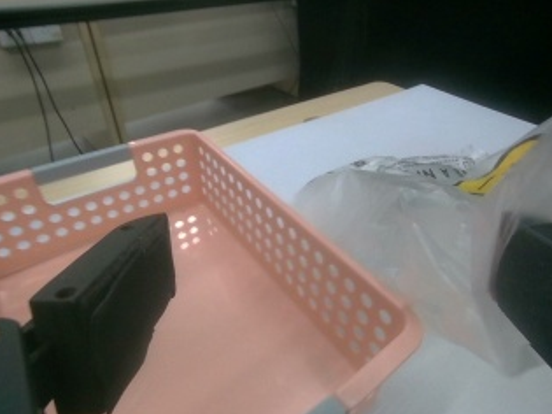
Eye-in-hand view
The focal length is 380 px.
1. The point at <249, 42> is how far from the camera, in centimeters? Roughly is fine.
Close to 178 cm.
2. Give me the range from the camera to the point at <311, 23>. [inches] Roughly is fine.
I'd say 66 in.
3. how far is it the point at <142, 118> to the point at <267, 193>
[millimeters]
~1481 mm
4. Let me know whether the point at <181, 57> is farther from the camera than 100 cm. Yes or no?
Yes
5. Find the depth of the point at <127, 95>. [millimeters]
1528 mm, roughly.
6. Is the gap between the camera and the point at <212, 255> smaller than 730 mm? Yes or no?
Yes
